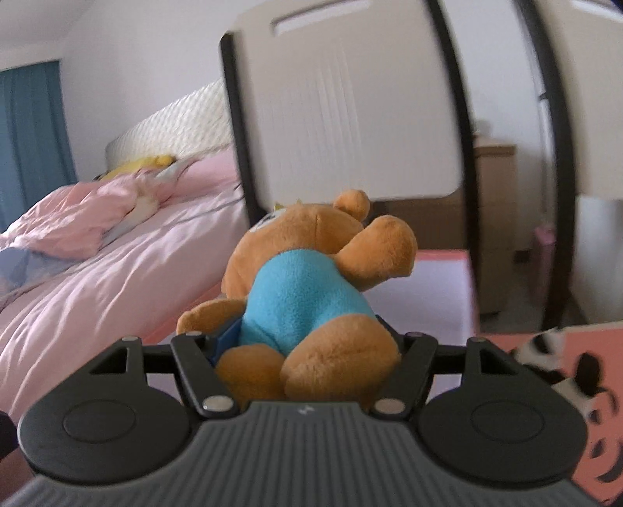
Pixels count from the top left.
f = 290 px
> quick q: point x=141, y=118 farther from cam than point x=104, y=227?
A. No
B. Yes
B. Yes
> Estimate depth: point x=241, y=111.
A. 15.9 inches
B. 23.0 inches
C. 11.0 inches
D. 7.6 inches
A. 15.9 inches
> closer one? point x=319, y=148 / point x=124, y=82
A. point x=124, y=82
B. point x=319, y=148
B. point x=319, y=148
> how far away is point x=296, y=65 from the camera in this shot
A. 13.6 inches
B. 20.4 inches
A. 13.6 inches
